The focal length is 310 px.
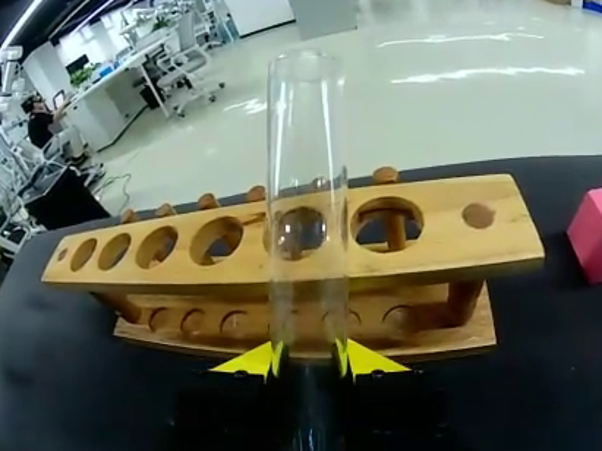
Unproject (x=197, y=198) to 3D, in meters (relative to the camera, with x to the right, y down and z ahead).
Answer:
(-0.589, -0.154, 1.683)

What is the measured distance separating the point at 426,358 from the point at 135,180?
242.7cm

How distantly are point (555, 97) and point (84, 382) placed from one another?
2438mm

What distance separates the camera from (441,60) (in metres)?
2.04

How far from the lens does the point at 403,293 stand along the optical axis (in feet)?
0.47

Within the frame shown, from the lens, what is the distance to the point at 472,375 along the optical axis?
118 mm

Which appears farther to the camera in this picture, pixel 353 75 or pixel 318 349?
pixel 353 75

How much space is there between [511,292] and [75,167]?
3.93 m

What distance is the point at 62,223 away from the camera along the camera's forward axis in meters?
1.46

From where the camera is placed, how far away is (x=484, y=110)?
4.896 ft

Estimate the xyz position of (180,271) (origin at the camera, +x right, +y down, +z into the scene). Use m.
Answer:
(-0.043, 0.016, 0.104)

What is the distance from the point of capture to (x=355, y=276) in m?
0.08

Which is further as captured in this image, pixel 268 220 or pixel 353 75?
pixel 353 75

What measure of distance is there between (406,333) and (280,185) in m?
0.09

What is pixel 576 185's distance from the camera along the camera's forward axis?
0.526ft

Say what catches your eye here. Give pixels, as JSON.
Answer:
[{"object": "clear glass test tube", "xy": [306, 270]}]

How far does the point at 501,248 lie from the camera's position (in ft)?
0.23

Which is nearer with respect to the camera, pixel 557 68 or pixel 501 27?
pixel 557 68
